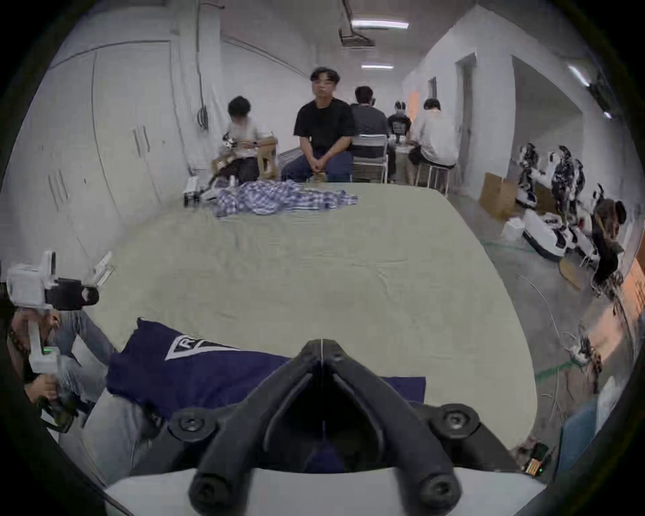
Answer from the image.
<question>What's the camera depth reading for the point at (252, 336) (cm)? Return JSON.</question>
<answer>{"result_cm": 35}</answer>
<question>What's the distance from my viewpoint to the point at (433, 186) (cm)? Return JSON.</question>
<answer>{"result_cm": 196}</answer>
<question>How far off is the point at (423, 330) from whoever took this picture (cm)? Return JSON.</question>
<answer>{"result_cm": 33}</answer>
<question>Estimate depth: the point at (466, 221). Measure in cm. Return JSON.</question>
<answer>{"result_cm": 161}</answer>
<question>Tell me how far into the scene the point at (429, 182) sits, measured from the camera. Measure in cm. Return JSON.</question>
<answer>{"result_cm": 187}</answer>
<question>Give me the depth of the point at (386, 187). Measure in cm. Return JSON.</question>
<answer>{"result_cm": 96}</answer>
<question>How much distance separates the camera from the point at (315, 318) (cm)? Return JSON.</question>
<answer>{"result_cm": 38}</answer>
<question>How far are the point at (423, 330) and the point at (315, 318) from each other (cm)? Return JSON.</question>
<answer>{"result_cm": 22}</answer>
